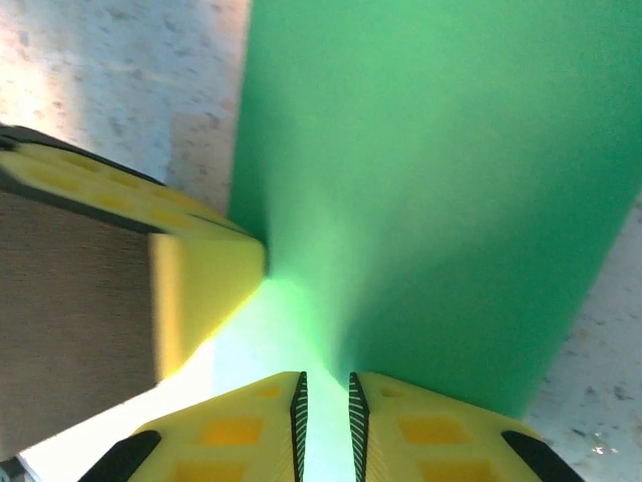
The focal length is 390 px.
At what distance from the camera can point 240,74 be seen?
4.09 inches

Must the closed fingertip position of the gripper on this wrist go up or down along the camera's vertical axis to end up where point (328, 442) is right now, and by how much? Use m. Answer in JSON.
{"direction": "down", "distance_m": 0.026}

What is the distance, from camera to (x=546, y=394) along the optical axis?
8.2 centimetres

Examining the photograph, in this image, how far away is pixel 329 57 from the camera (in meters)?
0.09

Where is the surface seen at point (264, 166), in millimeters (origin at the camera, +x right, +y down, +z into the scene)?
(-16, -21, 106)

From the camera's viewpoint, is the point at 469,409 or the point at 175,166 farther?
the point at 175,166

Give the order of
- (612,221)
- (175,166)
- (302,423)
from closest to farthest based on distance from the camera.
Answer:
(612,221) < (302,423) < (175,166)

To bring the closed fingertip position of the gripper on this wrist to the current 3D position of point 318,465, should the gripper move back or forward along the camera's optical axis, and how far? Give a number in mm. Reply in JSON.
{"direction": "forward", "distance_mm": 31}

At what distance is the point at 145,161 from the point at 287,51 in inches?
2.63

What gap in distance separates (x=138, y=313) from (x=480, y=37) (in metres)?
0.09

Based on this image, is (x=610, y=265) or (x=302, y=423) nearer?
(x=610, y=265)

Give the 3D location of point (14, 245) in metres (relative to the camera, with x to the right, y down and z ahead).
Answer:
(-0.052, 0.000, 0.065)

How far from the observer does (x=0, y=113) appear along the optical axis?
0.594ft

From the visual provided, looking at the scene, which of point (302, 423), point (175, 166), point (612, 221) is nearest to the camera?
point (612, 221)

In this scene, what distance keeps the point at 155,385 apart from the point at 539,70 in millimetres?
99

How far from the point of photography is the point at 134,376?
8.3cm

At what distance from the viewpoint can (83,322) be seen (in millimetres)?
75

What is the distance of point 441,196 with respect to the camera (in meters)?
0.08

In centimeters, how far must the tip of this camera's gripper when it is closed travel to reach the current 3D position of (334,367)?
1.6

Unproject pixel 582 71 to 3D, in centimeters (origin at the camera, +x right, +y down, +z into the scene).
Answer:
(4.4, -2.9, 6.6)

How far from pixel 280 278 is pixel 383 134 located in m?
0.05

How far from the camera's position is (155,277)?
78mm

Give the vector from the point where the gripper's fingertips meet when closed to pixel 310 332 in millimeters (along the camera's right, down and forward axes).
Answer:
(-5, -10, 18)

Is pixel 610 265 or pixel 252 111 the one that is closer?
pixel 610 265

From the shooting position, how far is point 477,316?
0.08 m

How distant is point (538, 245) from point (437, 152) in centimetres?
2.7

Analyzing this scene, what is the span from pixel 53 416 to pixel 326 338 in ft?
0.21
